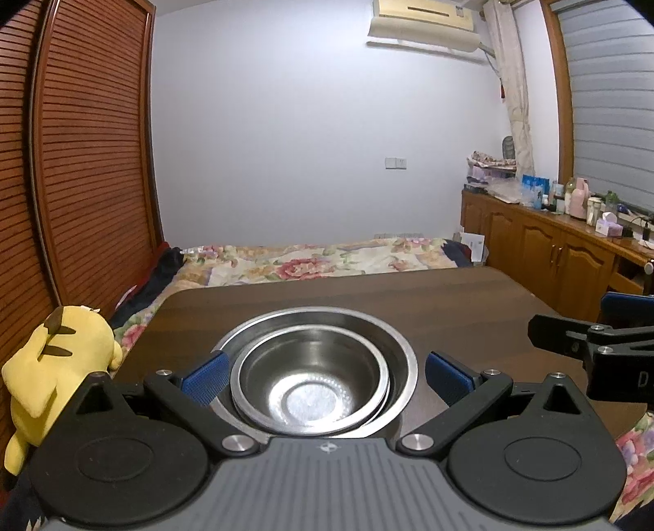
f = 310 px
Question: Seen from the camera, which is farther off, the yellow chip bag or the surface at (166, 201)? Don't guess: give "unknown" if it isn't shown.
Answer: unknown

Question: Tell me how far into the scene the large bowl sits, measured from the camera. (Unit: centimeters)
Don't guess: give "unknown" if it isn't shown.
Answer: 31.9cm

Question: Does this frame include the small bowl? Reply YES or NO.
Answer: YES

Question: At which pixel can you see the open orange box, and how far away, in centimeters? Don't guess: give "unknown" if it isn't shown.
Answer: unknown

